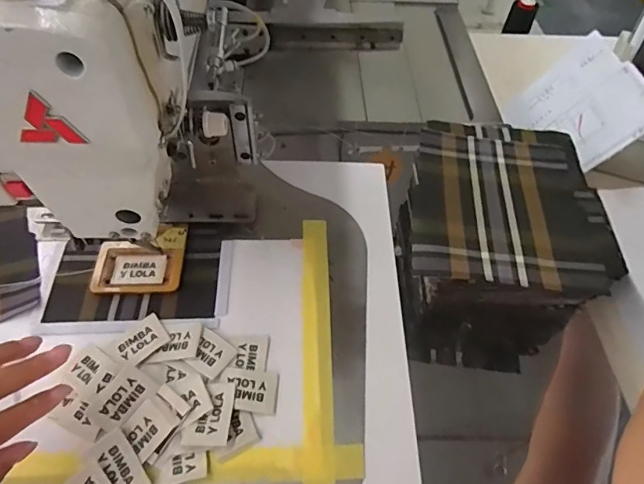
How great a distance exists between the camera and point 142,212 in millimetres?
336

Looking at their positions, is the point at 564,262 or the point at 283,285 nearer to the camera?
the point at 564,262

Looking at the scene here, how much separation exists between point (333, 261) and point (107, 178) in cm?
22.5

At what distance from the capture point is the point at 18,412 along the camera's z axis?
26.2 cm

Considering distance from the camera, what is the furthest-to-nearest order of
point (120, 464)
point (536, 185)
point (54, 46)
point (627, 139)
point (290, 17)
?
1. point (290, 17)
2. point (627, 139)
3. point (536, 185)
4. point (120, 464)
5. point (54, 46)

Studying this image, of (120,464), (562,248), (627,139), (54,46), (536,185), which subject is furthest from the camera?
(627,139)

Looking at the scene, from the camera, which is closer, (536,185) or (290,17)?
(536,185)

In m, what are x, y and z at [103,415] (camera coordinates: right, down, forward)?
(-0.167, 0.133, 0.350)

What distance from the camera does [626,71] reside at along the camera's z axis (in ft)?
1.626

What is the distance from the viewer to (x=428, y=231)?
1.235ft

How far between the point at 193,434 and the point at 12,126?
0.791 ft

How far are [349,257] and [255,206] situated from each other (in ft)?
0.370

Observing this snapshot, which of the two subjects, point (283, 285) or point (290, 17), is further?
point (290, 17)

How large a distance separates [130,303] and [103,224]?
0.321 ft

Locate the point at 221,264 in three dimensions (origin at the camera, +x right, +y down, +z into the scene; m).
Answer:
(-0.098, 0.022, 0.444)

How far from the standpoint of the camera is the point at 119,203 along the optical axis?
330 millimetres

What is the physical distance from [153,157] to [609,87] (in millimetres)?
489

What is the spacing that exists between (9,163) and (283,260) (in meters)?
0.236

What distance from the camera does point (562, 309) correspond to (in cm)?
44.8

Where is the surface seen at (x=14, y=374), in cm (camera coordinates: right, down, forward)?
(-17.9, 7.7, 26.6)

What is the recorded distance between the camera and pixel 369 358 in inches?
15.76

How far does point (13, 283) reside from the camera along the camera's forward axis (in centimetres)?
42.2

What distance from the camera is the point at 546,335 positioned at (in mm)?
475
